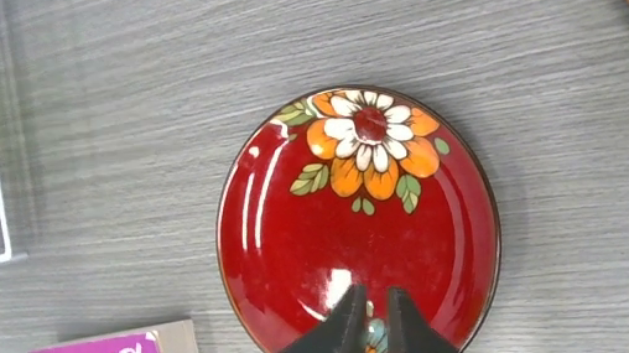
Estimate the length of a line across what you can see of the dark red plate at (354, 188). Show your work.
Actual size ~ 15.4 cm
Edges: (225, 183), (494, 285)
Apparent size = sqrt((494 - 225)**2 + (285 - 183)**2) = 288 px
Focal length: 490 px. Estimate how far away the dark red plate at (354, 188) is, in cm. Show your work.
Depth = focal length * actual size / apparent size = 490 * 15.4 / 288 = 26.2 cm
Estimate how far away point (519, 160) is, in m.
0.233
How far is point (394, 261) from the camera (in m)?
0.249
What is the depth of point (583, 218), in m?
0.225
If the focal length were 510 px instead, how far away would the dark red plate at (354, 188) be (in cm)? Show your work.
Depth = focal length * actual size / apparent size = 510 * 15.4 / 288 = 27.3 cm
